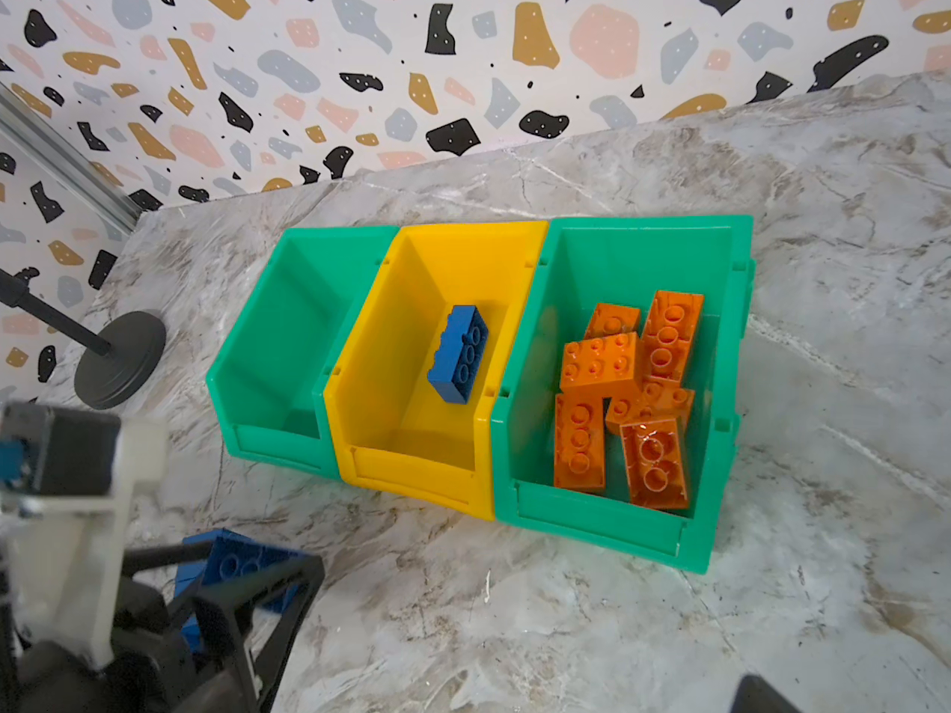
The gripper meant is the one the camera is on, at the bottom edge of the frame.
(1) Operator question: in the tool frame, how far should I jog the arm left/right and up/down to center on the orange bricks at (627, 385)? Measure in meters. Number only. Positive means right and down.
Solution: 0.085, 0.031
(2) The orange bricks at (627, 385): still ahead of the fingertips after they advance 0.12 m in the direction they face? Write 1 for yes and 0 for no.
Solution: 1
